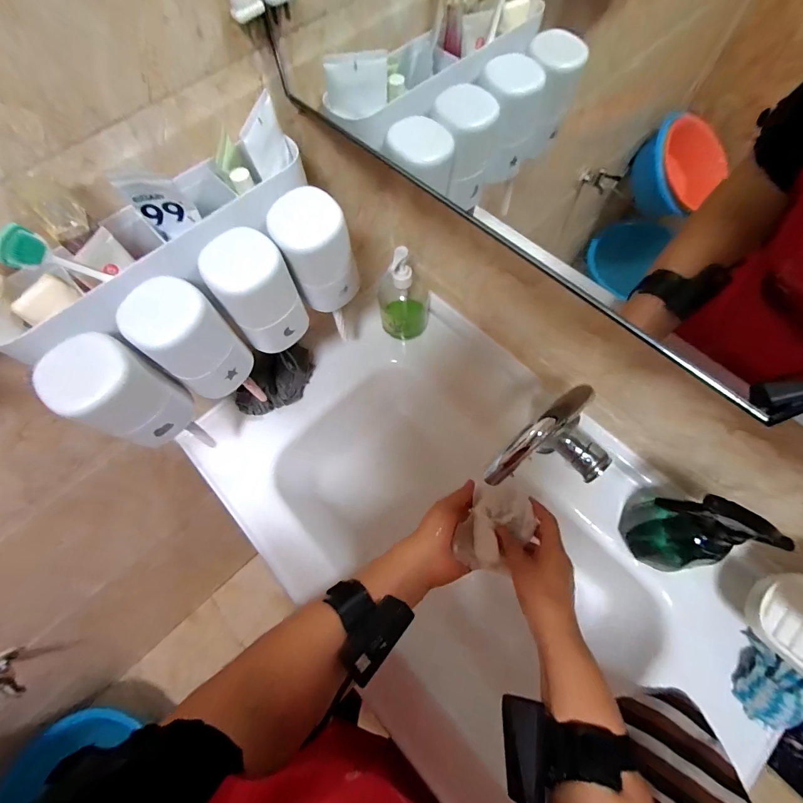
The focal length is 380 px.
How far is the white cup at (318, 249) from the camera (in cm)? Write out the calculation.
Edge pixels: (288, 192), (350, 301)
Physical span ≈ 12.8 cm
Span in the image = √((350 - 288)² + (301 - 192)²) = 125 px
Distance = focal length · physical span / span in the image = 380 · 12.8 / 125 = 38.9 cm
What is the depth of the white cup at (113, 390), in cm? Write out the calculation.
Edge pixels: (50, 350), (171, 440)
Physical span ≈ 13.7 cm
Span in the image = √((171 - 50)² + (440 - 350)²) = 151 px
Distance = focal length · physical span / span in the image = 380 · 13.7 / 151 = 34.5 cm
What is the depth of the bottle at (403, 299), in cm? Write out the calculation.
Edge pixels: (403, 245), (403, 340)
Physical span ≈ 15.6 cm
Span in the image = 340 - 245 = 95 px
Distance = focal length · physical span / span in the image = 380 · 15.6 / 95 = 62.4 cm
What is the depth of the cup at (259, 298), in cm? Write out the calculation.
Edge pixels: (219, 235), (297, 342)
Physical span ≈ 13.2 cm
Span in the image = √((297 - 219)² + (342 - 235)²) = 132 px
Distance = focal length · physical span / span in the image = 380 · 13.2 / 132 = 38.0 cm
